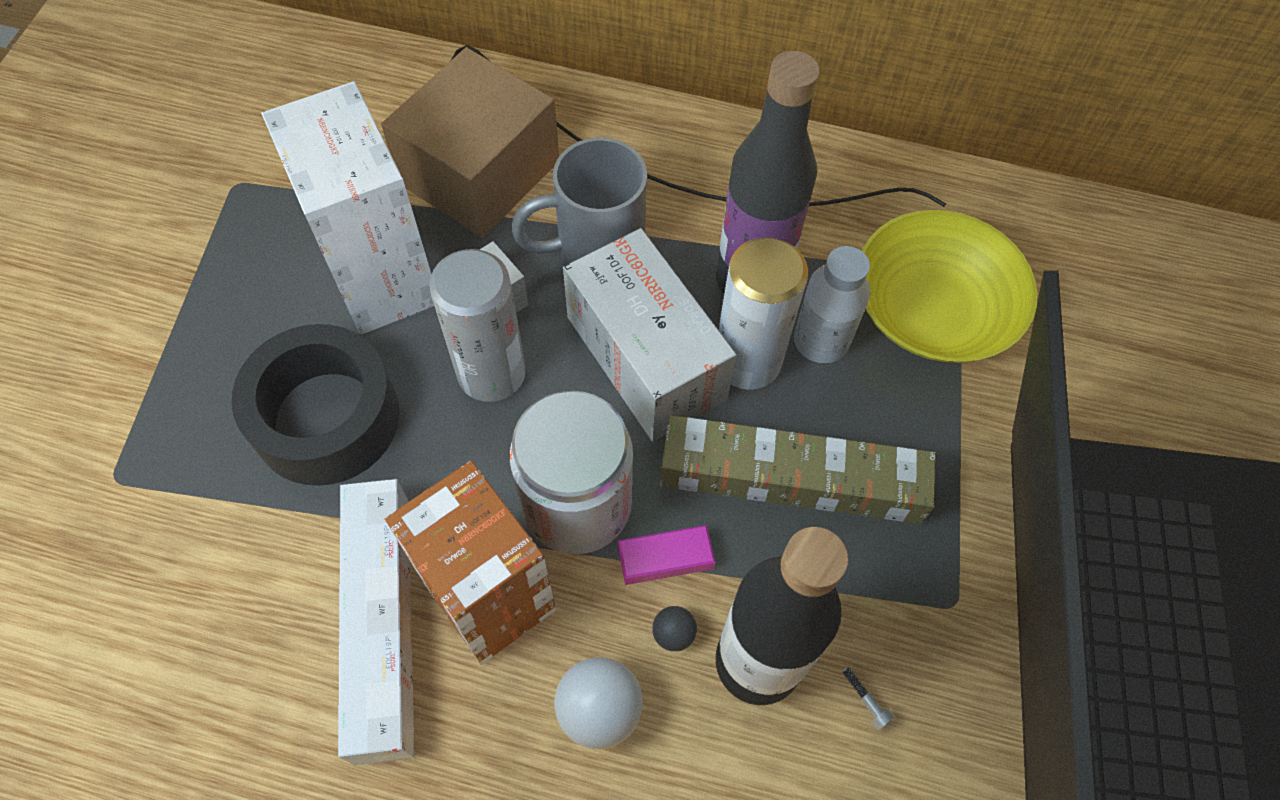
Find the distance between the box at [799, 469] and the camera. [centimetres]

It's 71.9 cm away.

Depth to the ball at [674, 628], please. [centimetres]

Looks like 67.5 cm.

please estimate depth for the spot at pixel [97, 494]
[centimetres]

Roughly 74.3 cm from the viewpoint.

What's the camera depth reading for the jar at [573, 471]? [centimetres]

I'd say 63.4 cm.

